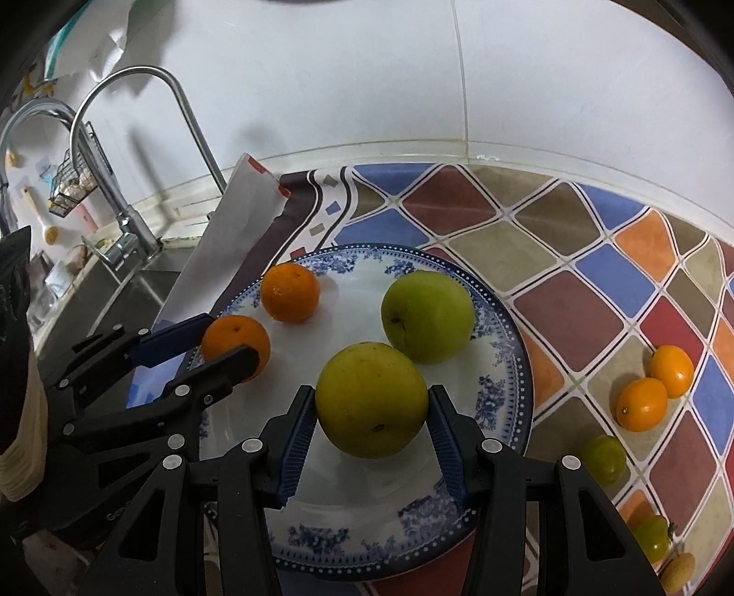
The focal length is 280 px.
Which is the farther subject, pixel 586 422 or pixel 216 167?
pixel 216 167

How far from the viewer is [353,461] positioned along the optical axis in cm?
12.8

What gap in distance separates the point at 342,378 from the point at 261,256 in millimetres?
196

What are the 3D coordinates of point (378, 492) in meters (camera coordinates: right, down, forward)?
(0.003, 0.084, 0.115)

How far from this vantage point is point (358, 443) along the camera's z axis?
102 mm

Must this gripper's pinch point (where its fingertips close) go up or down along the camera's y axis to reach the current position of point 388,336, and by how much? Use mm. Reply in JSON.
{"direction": "up", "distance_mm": 25}

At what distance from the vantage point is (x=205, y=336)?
144 mm

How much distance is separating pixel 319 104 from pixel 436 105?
0.117m

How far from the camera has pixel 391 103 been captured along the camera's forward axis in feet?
0.689

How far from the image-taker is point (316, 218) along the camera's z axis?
0.915ft

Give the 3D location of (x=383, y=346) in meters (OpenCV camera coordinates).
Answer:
(0.005, 0.013, 0.118)

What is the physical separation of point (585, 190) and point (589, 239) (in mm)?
46

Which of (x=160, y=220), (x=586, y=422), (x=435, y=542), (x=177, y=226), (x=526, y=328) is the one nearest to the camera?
(x=435, y=542)

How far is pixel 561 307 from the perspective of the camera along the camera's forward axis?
16.3 cm

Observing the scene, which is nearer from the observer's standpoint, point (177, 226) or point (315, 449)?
point (315, 449)

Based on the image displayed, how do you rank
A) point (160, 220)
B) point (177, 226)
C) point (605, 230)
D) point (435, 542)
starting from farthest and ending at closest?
1. point (160, 220)
2. point (177, 226)
3. point (605, 230)
4. point (435, 542)

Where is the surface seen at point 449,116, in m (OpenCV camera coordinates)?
(0.072, -0.182, 0.205)

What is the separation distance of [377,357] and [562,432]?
0.362ft

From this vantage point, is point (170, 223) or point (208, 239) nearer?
point (208, 239)

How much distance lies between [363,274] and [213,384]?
0.128 m

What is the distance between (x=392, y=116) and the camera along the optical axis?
8.70 inches

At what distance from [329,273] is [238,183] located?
0.464 feet

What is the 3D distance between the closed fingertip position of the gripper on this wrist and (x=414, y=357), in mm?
28

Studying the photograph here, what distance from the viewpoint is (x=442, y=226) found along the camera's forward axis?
23.6cm

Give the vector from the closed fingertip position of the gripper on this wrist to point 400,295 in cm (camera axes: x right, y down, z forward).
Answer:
(1.3, -4.6, 0.7)

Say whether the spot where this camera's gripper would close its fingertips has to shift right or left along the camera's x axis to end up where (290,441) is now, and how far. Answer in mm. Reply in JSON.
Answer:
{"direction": "left", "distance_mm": 27}

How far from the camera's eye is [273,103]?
9.06 inches
